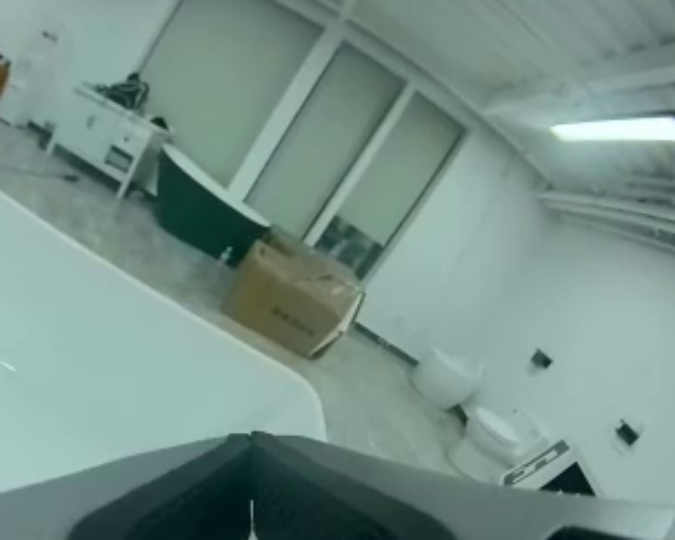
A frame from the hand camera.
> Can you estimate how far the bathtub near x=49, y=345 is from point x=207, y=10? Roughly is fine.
12 ft.
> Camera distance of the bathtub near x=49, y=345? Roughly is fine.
2 ft.
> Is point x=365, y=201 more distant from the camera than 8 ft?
Yes.
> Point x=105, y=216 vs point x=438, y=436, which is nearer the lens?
Point x=105, y=216.
